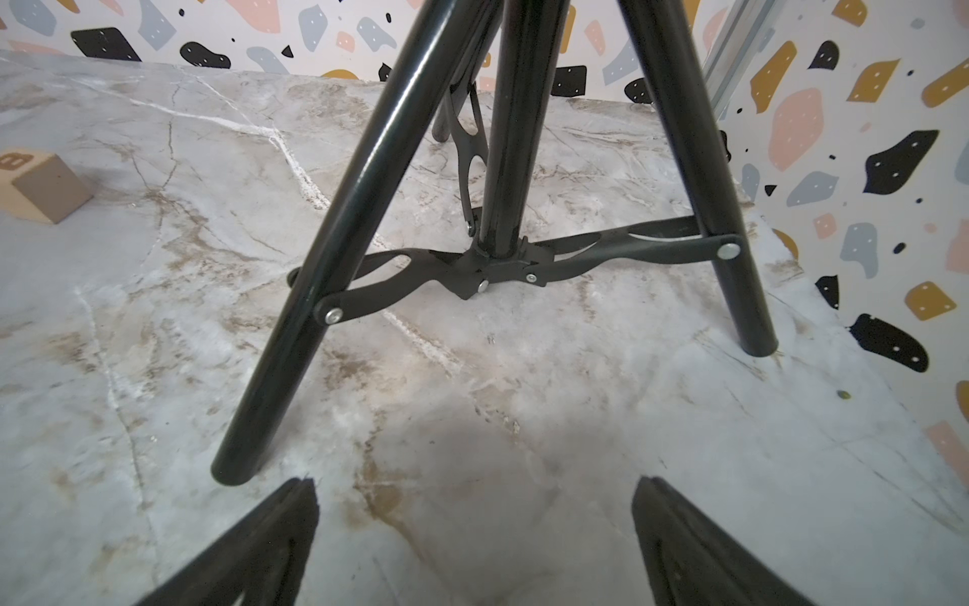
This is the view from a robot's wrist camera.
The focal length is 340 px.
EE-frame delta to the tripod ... Left by 0.7 cm, up by 10.9 cm, forward by 5.3 cm.
